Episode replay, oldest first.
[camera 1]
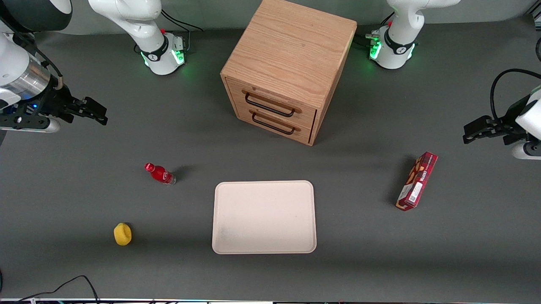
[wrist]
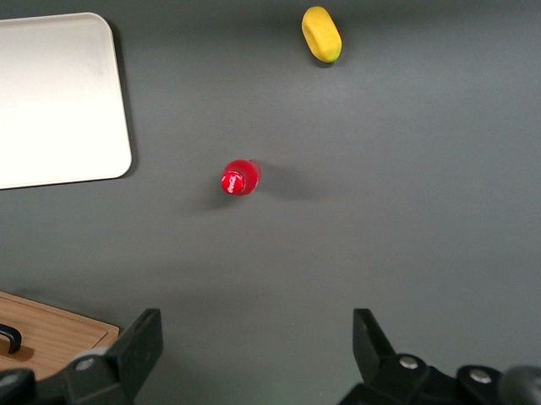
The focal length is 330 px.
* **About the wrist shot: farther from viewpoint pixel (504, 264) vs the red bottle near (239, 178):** pixel (504, 264)
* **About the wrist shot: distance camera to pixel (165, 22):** 0.534 m
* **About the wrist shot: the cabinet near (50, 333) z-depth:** 0.547 m
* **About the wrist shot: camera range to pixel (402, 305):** 0.619 m
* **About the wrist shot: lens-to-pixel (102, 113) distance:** 0.555 m
